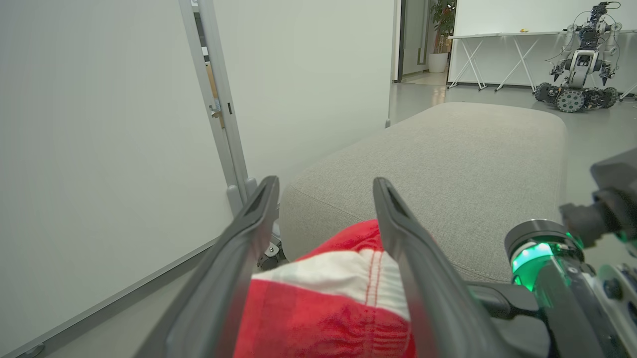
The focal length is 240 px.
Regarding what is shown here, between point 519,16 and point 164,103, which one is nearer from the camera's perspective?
point 164,103

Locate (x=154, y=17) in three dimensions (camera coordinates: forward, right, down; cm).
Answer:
(54.9, -38.4, -36.0)

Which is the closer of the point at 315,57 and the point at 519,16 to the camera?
the point at 315,57

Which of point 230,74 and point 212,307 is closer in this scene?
point 212,307

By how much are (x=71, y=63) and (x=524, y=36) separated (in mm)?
4114

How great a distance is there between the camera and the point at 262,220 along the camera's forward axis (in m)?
0.08

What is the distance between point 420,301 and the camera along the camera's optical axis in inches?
2.39

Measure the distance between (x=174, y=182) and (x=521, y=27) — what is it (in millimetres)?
3969

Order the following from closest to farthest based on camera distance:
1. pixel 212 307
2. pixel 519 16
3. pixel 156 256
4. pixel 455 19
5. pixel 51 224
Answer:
pixel 212 307
pixel 51 224
pixel 156 256
pixel 519 16
pixel 455 19

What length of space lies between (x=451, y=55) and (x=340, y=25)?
3.35m

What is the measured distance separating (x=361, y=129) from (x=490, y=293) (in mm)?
1176

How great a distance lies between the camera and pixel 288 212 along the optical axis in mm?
589

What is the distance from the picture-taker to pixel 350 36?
1.02m

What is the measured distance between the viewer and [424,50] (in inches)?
182.35

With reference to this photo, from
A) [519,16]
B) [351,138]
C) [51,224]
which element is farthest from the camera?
[519,16]

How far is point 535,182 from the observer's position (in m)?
0.49

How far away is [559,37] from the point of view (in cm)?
263.5

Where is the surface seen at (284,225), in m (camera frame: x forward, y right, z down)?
(0.613, -0.086, 0.138)

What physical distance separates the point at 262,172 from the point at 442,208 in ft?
2.03

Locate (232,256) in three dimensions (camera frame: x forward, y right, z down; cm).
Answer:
(6.9, -2.4, 2.4)

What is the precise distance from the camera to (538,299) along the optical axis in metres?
0.12

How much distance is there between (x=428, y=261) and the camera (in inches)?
2.58

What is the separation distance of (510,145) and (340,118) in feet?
2.13
